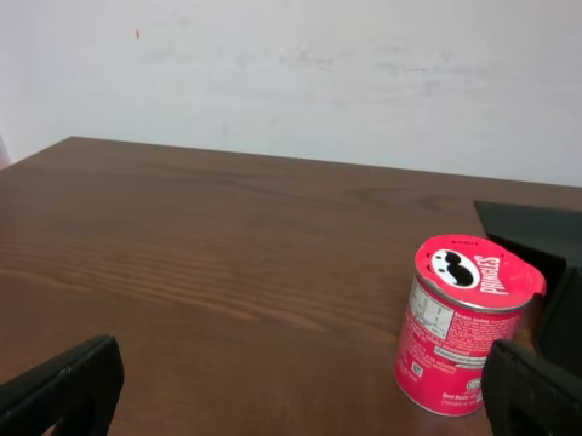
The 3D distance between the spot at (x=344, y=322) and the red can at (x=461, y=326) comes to 12.3cm.
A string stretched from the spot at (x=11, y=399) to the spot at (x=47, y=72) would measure 78.7cm.
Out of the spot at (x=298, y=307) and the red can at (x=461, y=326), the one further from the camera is the spot at (x=298, y=307).
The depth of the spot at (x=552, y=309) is 29.0cm.
